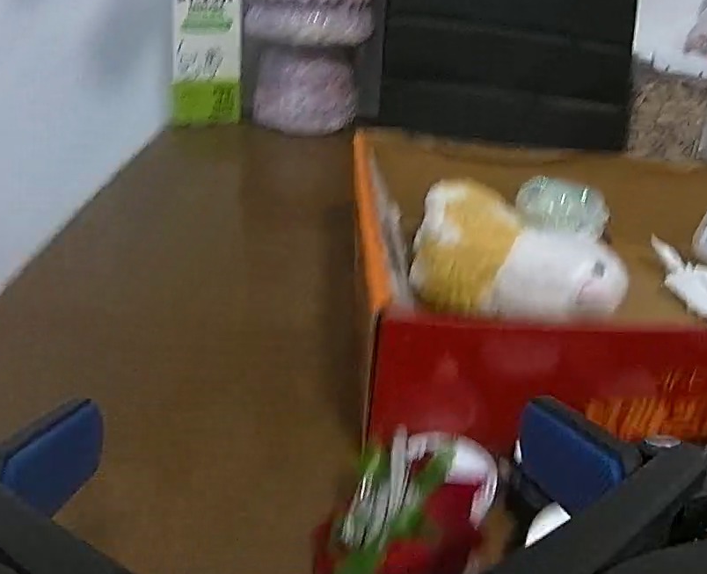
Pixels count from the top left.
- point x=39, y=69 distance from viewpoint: 75.1 cm
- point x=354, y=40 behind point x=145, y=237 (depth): 18.7 cm
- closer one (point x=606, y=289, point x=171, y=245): Point x=606, y=289
